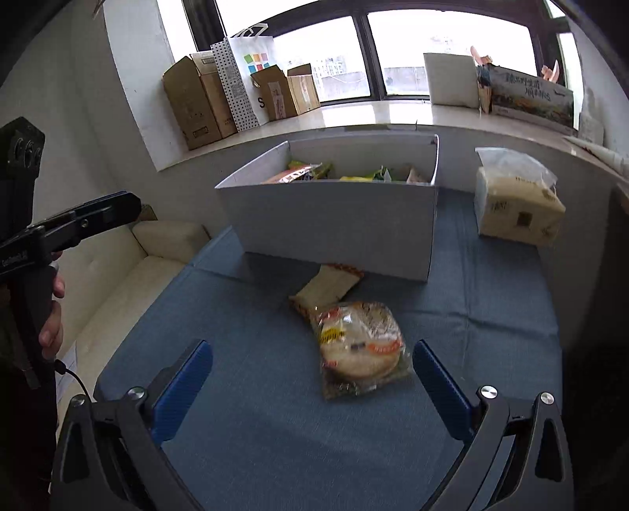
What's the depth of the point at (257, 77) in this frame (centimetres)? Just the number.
63.4
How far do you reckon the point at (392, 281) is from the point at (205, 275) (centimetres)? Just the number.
28.5
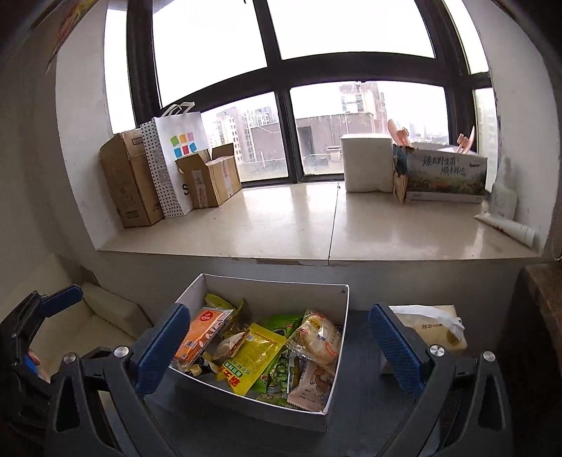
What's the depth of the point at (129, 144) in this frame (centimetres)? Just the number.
59.7
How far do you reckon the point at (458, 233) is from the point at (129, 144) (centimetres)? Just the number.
103.8
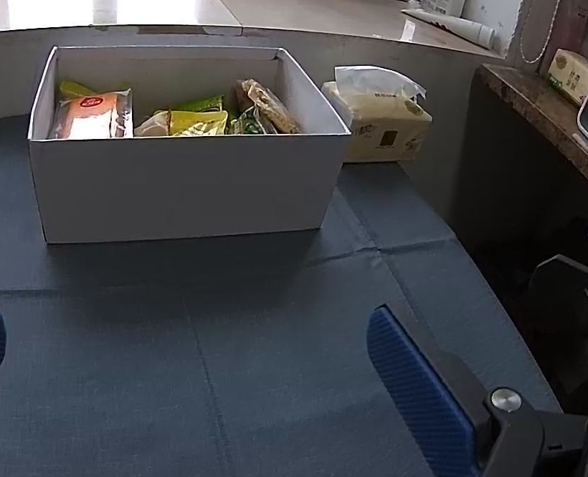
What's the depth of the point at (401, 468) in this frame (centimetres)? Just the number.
30.9
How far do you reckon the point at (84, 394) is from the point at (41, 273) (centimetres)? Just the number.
12.8
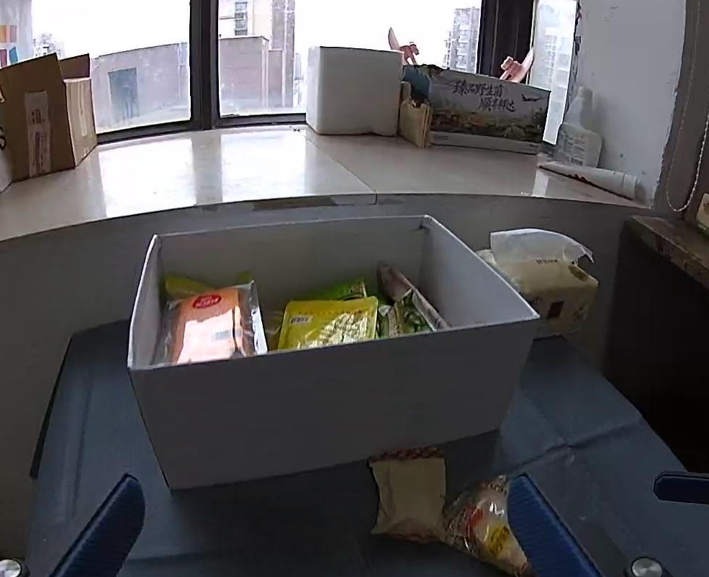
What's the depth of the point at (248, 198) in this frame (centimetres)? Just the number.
46.8
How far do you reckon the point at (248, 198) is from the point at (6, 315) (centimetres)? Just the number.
32.3
